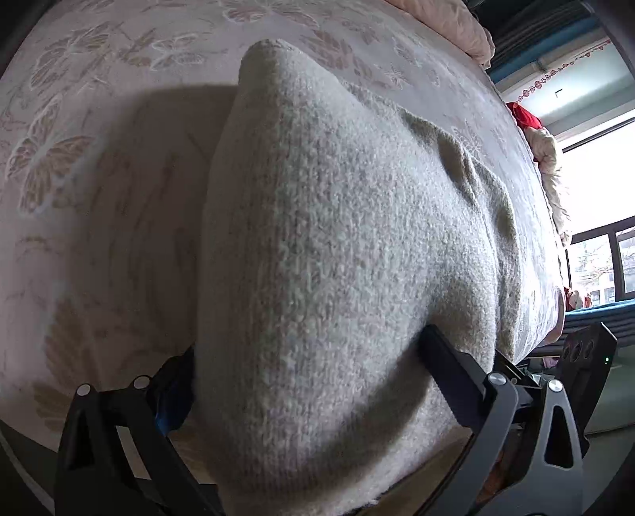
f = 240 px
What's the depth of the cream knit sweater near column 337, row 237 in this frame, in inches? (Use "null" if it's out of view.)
I'd say 3.0 in.
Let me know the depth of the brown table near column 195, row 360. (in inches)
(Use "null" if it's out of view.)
null
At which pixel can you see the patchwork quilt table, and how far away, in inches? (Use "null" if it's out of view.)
null
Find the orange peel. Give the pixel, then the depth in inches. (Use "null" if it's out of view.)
null
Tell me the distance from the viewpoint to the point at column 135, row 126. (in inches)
About 4.0 in from the camera.
